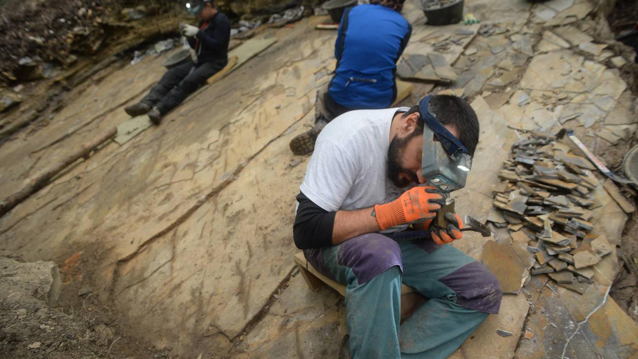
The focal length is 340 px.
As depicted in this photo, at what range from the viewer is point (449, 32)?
5.07 metres

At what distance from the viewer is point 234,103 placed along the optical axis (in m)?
4.98

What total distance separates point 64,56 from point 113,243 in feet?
17.9

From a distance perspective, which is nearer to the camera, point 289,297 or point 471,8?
point 289,297

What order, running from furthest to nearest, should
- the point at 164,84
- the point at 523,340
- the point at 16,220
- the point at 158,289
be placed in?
the point at 164,84
the point at 16,220
the point at 158,289
the point at 523,340

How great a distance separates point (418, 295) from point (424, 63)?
11.0 feet

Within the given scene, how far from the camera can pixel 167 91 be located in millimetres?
5527

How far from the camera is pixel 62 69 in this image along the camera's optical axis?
6.79m

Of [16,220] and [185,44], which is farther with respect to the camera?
[185,44]

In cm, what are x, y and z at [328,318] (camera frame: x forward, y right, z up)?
(229, 6, -94)

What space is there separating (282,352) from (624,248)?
2379 mm

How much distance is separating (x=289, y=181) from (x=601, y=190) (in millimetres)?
2580

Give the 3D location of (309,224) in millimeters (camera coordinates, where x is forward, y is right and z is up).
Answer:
(1778, -51, -236)

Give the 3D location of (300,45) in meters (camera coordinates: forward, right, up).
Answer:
(5.97, -0.33, 2.36)

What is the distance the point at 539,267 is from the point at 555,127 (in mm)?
1650

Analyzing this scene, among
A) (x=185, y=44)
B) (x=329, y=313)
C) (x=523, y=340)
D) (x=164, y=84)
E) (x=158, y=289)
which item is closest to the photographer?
(x=523, y=340)

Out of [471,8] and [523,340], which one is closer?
[523,340]

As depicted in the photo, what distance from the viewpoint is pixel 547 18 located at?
15.2 feet

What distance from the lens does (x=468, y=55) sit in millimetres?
4523

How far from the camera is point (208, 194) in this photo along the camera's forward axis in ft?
11.8

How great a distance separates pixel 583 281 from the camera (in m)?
2.12

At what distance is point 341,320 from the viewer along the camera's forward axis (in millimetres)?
2240

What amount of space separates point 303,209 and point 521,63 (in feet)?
12.3
